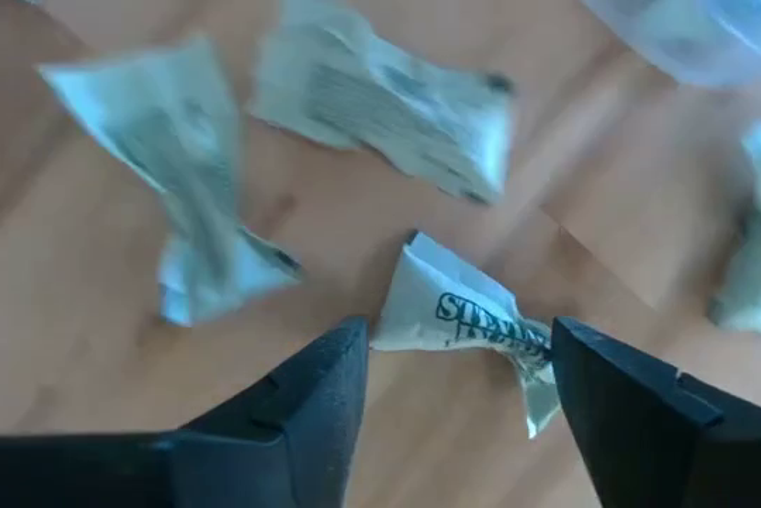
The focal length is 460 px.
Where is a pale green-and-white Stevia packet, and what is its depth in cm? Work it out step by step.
Location: (347, 91)
Endpoints: (261, 46), (509, 144)
Size in pixels = sqrt((509 - 261)^2 + (144 - 46)^2) = 267 px
Physical size ≈ 6.5 cm
Depth = focal length * physical size / size in pixels = 460 * 6.5 / 267 = 11.2 cm
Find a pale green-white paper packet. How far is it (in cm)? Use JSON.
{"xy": [757, 301], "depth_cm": 11.9}
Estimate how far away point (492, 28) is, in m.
0.115
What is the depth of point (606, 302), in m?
0.123
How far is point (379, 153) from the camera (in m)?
0.113
